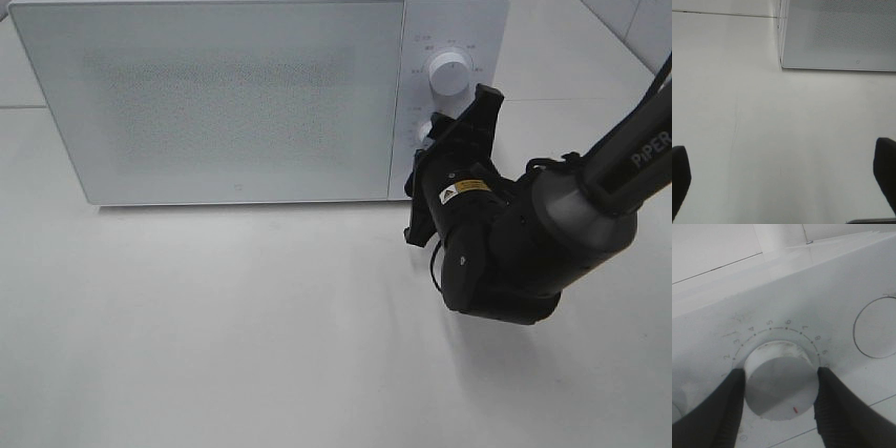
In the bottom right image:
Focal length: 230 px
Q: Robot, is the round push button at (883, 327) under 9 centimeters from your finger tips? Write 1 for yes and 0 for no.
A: 1
